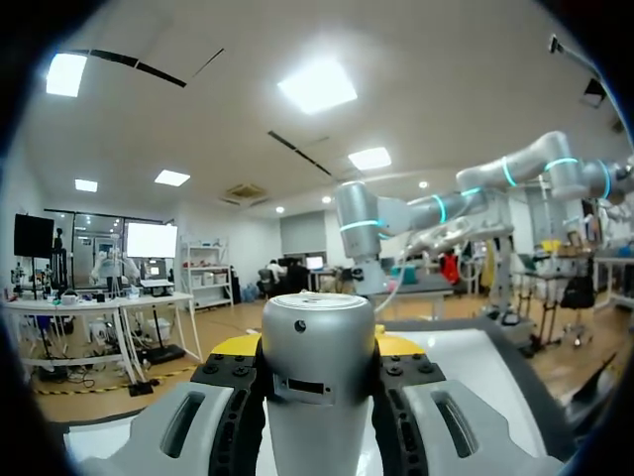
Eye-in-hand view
From where this photo was taken, how far away is the probe at pixel (317, 397)? Reply in plain English. The camera is 0.07 meters from the probe at pixel (317, 397).
In this picture, how far from the camera is the surface at (187, 142)? Reply in plain English. Estimated at 2.14 meters.
distance from camera to the surface at (355, 78)? Reply in plain English. Roughly 1.52 meters from the viewpoint.
How far is the surface at (460, 118) from where the picture was taken? Reply in plain English. I'd estimate 1.89 meters.
What's the difference between how far the surface at (183, 183) is and how far the surface at (287, 139) is from the camera? Reply in plain English. 0.76 meters.
I want to know how far the probe at pixel (317, 397) is from the surface at (460, 118). Reply in plain English. Best guess: 3.05 meters.
How far off is the surface at (309, 137) from whoever took this picture? Reply in plain English. Somewhere near 2.55 meters.
